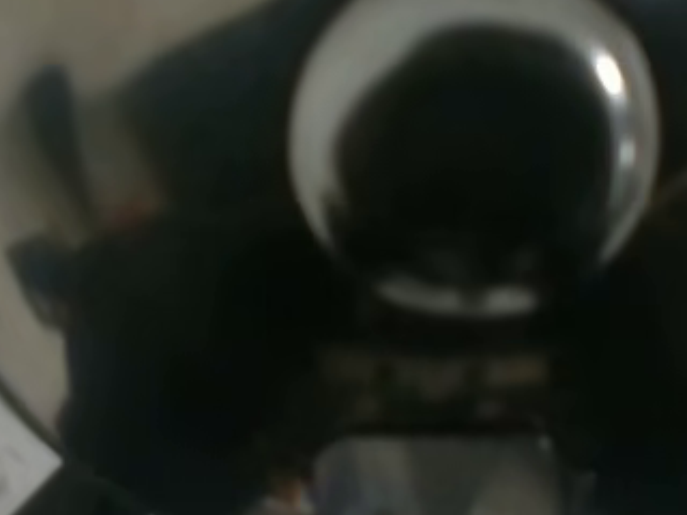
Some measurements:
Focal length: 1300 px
How far is the spot at pixel (449,48) from me, looking through this camera in centimeters?
7 cm
Please determine how far apart the spot at pixel (134,93) and the spot at pixel (147,232) are. (Unit: centimeters)
1 cm
What's the camera's distance to the spot at pixel (147,232) in centimeters?
8 cm
Measure how far the spot at pixel (486,430) and the spot at pixel (335,46) are from each other. (Unit: centimeters)
3 cm
